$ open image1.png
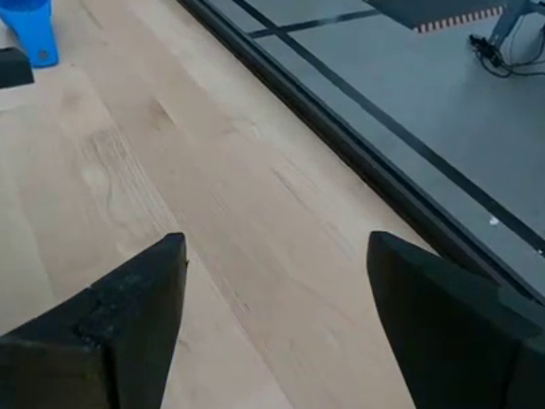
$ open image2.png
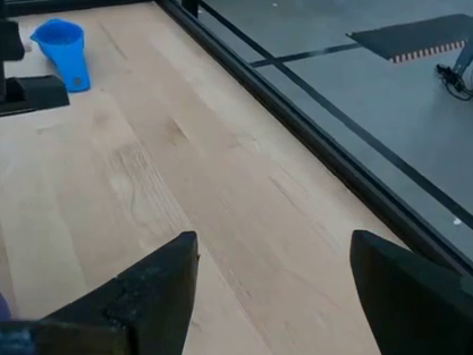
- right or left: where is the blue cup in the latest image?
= left
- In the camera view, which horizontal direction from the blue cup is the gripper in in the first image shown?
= right
